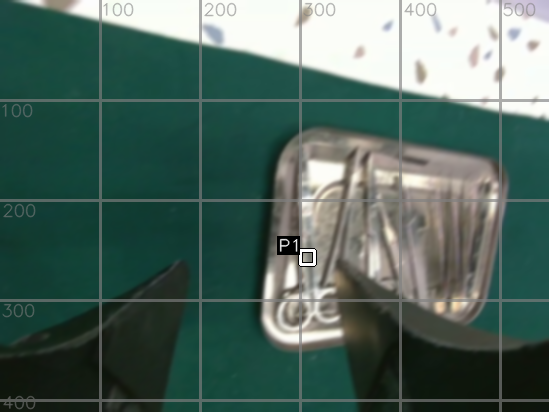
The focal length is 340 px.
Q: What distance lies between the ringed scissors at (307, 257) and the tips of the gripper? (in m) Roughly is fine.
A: Distance is 0.11m.
